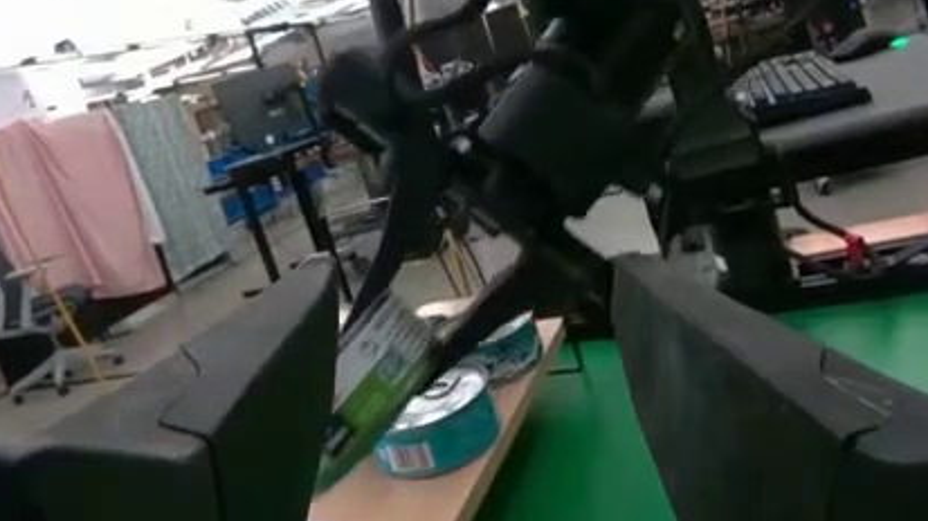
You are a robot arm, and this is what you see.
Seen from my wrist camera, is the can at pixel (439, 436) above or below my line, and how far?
I'd say 242 millimetres down.
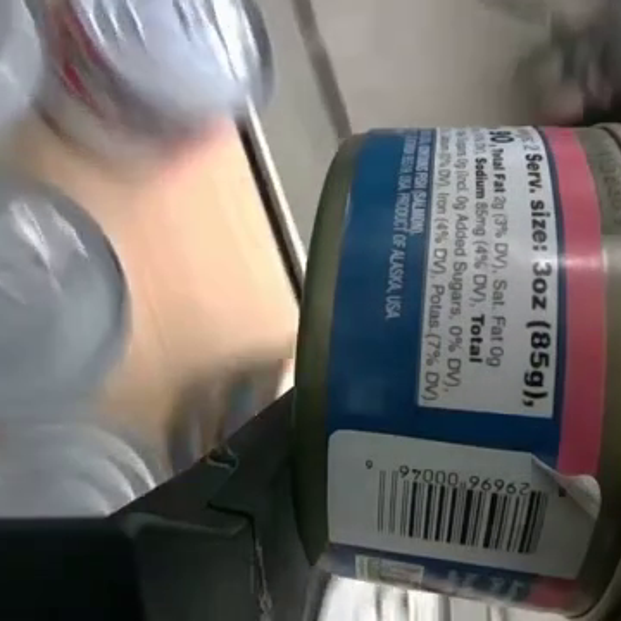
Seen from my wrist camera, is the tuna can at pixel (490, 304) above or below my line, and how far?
I'd say 31 millimetres up.
